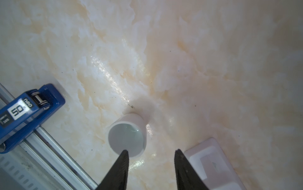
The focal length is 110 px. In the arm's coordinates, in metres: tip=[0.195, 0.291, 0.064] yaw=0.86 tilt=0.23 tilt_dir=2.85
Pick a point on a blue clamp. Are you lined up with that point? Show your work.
Blue clamp: at (24, 113)
Going straight down, the gripper lands at: (153, 123)
Offset right in the image ~ -0.144 m
Offset up in the image ~ 0.024 m
Image right, in the arm's axes = (cos(yaw), sin(yaw)) = (cos(0.86), sin(0.86)) = (0.652, 0.758)
Image up, in the arm's axes = (-sin(yaw), cos(yaw)) = (-0.758, 0.652)
Move = offset right * image right + offset up * image up = -0.144 * (0.652, 0.758) + 0.024 * (-0.758, 0.652) = (-0.112, -0.094) m
Target = tip + move = (0.195, 0.291) + (-0.112, -0.094) = (0.083, 0.197) m
Distance to move = sqrt((-0.112)**2 + (-0.094)**2) = 0.146 m
Lined up (within 0.02 m)? 0.146 >= 0.02, so no
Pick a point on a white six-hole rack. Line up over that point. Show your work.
White six-hole rack: at (211, 162)
Going straight down, the gripper lands at: (153, 123)
Offset right in the image ~ 0.073 m
Offset up in the image ~ -0.035 m
Image right, in the arm's axes = (cos(yaw), sin(yaw)) = (cos(0.86), sin(0.86)) = (0.652, 0.758)
Image up, in the arm's axes = (-sin(yaw), cos(yaw)) = (-0.758, 0.652)
Move = offset right * image right + offset up * image up = 0.073 * (0.652, 0.758) + (-0.035) * (-0.758, 0.652) = (0.074, 0.033) m
Target = tip + move = (0.195, 0.291) + (0.074, 0.033) = (0.269, 0.324) m
Distance to move = sqrt(0.074**2 + 0.033**2) = 0.081 m
Lined up already (within 0.02 m)? 0.081 >= 0.02, so no
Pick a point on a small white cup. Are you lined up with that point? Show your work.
Small white cup: at (127, 136)
Going straight down, the gripper lands at: (153, 123)
Offset right in the image ~ -0.032 m
Offset up in the image ~ -0.008 m
Image right, in the arm's axes = (cos(yaw), sin(yaw)) = (cos(0.86), sin(0.86)) = (0.652, 0.758)
Image up, in the arm's axes = (-sin(yaw), cos(yaw)) = (-0.758, 0.652)
Move = offset right * image right + offset up * image up = -0.032 * (0.652, 0.758) + (-0.008) * (-0.758, 0.652) = (-0.015, -0.029) m
Target = tip + move = (0.195, 0.291) + (-0.015, -0.029) = (0.180, 0.262) m
Distance to move = sqrt((-0.015)**2 + (-0.029)**2) = 0.033 m
Lined up (within 0.02 m)? 0.033 >= 0.02, so no
